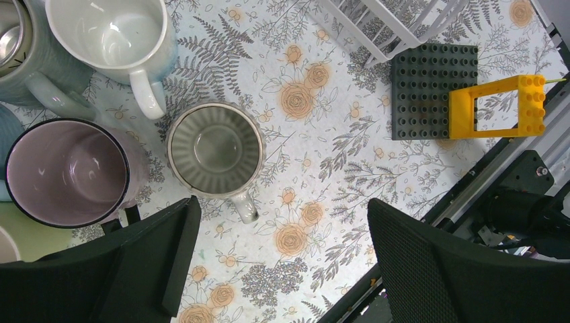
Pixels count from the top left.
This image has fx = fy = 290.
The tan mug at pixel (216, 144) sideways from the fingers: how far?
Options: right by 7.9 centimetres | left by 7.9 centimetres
left by 7.9 centimetres

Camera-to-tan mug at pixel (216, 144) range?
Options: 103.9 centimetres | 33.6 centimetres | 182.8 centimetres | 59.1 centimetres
33.6 centimetres

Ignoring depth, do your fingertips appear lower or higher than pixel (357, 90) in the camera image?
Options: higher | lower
lower

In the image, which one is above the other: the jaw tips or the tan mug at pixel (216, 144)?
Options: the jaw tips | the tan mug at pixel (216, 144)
the tan mug at pixel (216, 144)

